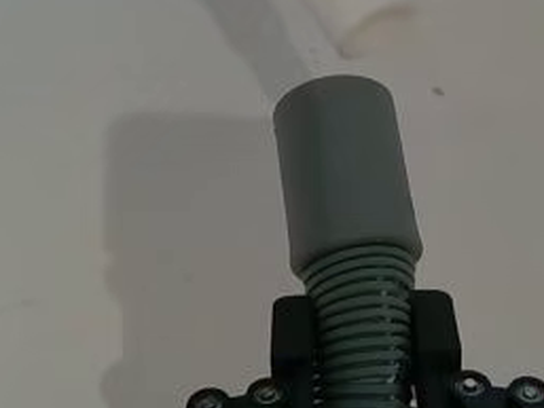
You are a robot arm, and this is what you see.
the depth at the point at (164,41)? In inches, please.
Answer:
approx. 11in
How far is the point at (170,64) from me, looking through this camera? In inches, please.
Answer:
approx. 11in
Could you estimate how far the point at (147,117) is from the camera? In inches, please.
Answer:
approx. 11in
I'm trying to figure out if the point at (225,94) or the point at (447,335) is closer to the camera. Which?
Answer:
the point at (447,335)
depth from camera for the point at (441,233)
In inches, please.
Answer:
approx. 13in
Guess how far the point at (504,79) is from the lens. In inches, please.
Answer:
approx. 14in
